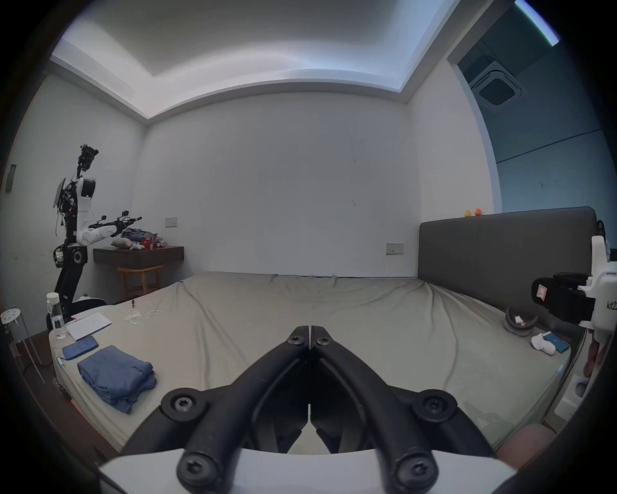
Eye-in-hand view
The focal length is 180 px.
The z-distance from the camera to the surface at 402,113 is 1.4m.
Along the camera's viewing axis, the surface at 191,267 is 1.5m out.
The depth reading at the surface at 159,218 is 1.5m.
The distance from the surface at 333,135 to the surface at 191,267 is 1.8m.
